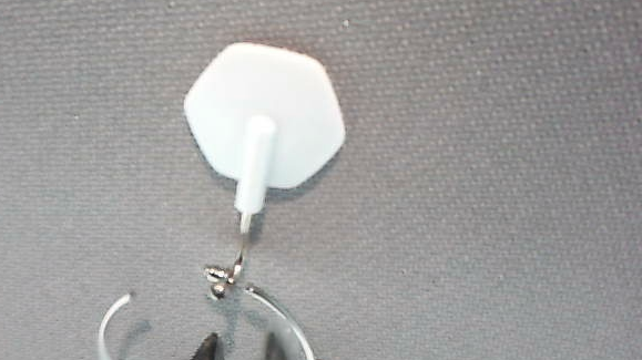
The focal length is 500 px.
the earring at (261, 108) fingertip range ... 4.5 centimeters
